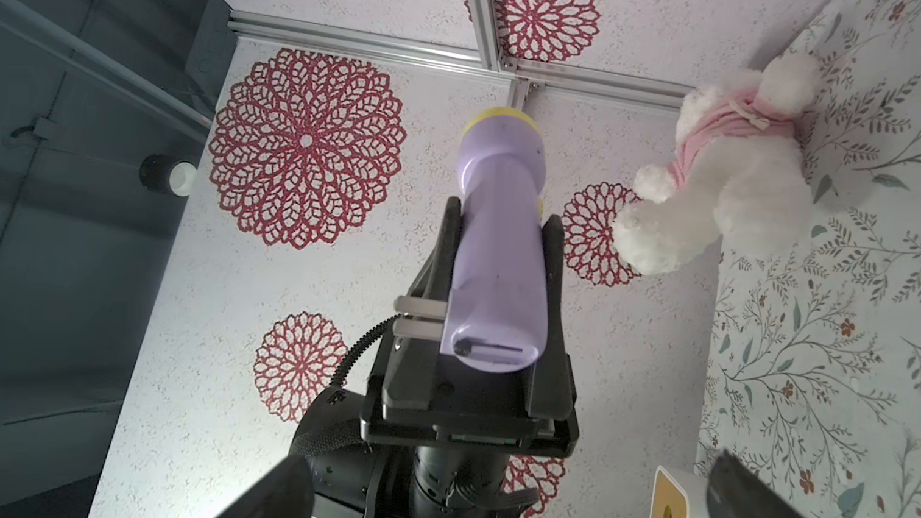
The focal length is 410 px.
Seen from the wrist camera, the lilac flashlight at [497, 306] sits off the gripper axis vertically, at 15mm up.
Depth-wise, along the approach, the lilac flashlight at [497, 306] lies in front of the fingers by 47mm.
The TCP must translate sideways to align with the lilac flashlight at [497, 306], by 5mm left.
